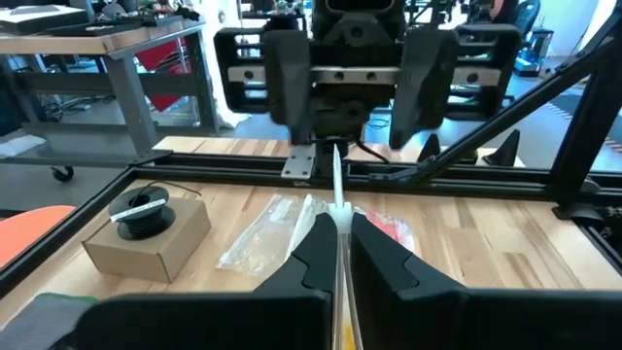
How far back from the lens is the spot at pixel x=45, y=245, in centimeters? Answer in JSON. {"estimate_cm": 41.8}
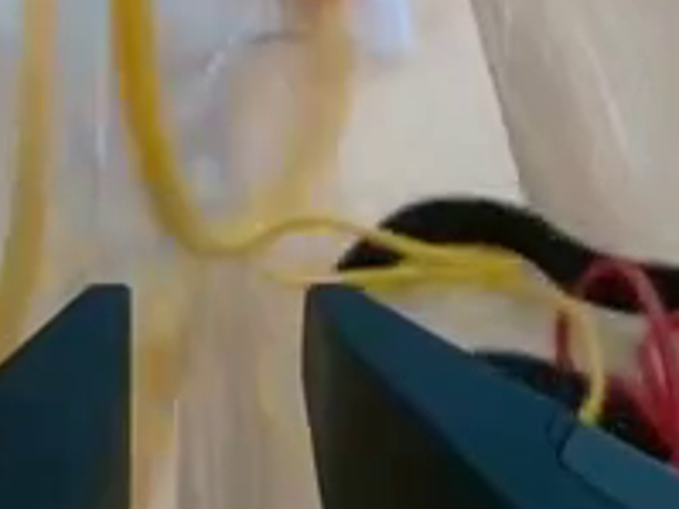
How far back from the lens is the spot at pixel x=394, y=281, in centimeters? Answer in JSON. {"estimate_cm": 28.0}
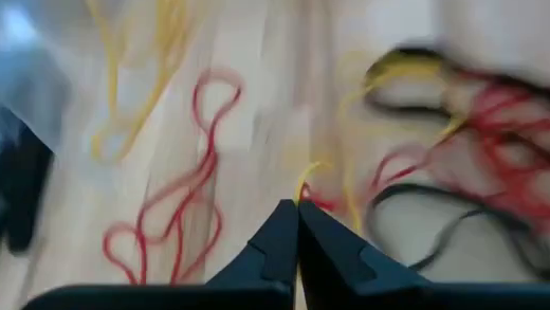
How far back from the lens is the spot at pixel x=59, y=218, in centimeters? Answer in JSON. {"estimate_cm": 27.0}
